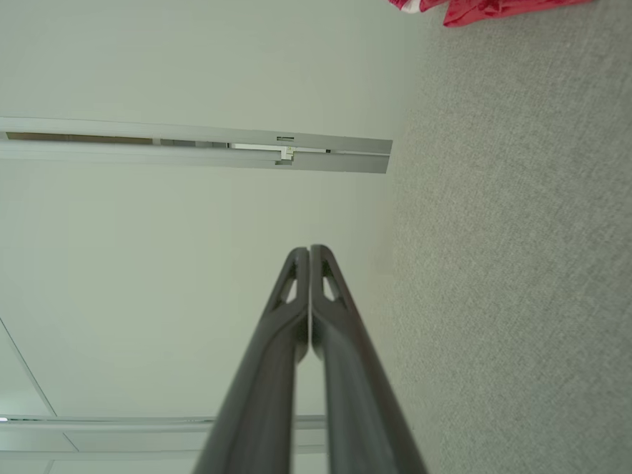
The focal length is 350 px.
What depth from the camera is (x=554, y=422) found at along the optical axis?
0.171 meters

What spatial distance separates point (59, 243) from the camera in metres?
0.815

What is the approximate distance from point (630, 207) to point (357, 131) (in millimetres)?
617

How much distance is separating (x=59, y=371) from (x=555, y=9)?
1407mm

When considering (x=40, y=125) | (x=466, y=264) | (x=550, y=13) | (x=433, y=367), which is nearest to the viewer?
(x=550, y=13)

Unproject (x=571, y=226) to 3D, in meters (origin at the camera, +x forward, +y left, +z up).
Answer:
(0.164, -0.117, 0.005)

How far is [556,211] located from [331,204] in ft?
2.115

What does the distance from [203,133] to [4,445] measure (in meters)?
1.670

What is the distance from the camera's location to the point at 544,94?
0.180m

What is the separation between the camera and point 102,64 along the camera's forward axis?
1.989 ft

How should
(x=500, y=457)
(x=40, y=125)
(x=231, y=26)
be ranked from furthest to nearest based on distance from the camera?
(x=40, y=125) > (x=231, y=26) > (x=500, y=457)

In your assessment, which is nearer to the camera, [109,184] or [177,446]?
[109,184]

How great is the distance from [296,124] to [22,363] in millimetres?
1169

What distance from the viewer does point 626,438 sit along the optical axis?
139mm

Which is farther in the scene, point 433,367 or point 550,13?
point 433,367

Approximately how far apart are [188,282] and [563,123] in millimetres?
880

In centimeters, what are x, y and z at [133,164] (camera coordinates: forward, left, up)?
(71.9, 38.6, 15.4)

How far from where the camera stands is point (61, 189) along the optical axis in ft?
2.419

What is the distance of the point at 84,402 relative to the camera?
117.0 centimetres

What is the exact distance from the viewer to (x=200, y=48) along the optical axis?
0.607m

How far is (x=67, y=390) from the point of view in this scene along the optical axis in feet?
3.704

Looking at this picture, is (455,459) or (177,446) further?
(177,446)

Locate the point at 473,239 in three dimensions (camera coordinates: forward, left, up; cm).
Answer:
(23.6, -10.4, -0.1)
